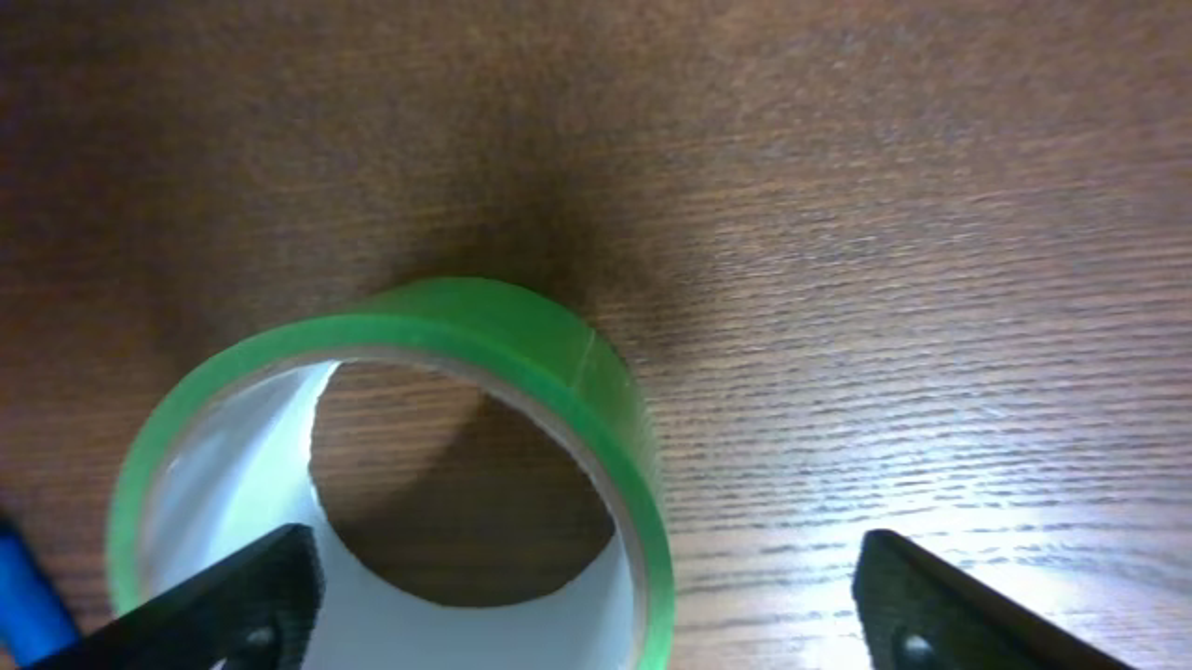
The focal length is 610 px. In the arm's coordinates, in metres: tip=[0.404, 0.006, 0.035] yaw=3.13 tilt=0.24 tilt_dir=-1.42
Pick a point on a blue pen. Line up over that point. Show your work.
Blue pen: pixel (40, 631)
Going straight down, the gripper lands at: (598, 447)
Error right in the picture ≈ -0.138 m
Error up in the picture ≈ -0.051 m
Picture right, in the arm's axes = (cos(yaw), sin(yaw)) = (cos(3.13), sin(3.13)) = (-1.000, 0.012)
Picture up, in the arm's axes = (-sin(yaw), cos(yaw)) = (-0.012, -1.000)
Move = error right · picture right + error up · picture up = -0.138 · (-1.000, 0.012) + (-0.051) · (-0.012, -1.000) = (0.139, 0.049) m
Goal = tip + move = (0.404, 0.006) + (0.139, 0.049) = (0.543, 0.055) m
Length of the move = √(0.139² + 0.049²) = 0.147 m
Lined up already (within 0.02 m)? 0.147 ≥ 0.02, so no
